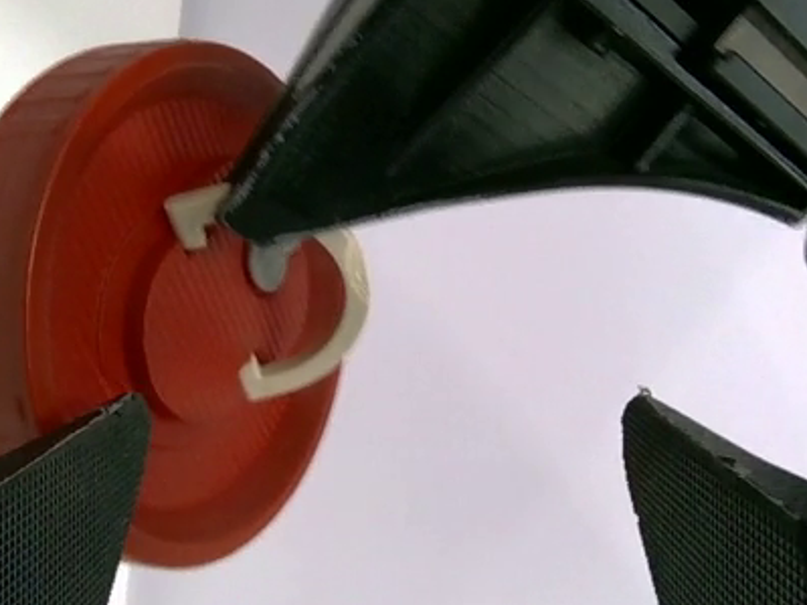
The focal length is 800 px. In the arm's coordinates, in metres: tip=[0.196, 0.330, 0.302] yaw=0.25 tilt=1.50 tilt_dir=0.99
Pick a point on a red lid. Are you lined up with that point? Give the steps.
Red lid: pixel (77, 302)
Where the gripper would land, going straight down: left of the image
Offset right in the image ≈ -0.007 m, after correcting for the viewing angle (in raw pixels, the point is right of the landing spot)
Offset up in the image ≈ 0.019 m
Image right, in the arm's axes = (cos(yaw), sin(yaw)) = (cos(0.25), sin(0.25)) = (0.969, 0.247)
Image up, in the arm's axes = (-sin(yaw), cos(yaw)) = (-0.247, 0.969)
Move = offset right · image right + offset up · image up = -0.007 · (0.969, 0.247) + 0.019 · (-0.247, 0.969) = (-0.011, 0.017) m
Goal = tip + move = (0.196, 0.330) + (-0.011, 0.017) = (0.185, 0.347) m
Length of the move = √((-0.011)² + 0.017²) = 0.02025 m
Lined up (within 0.02 m)? 0.02025 ≥ 0.02, so no
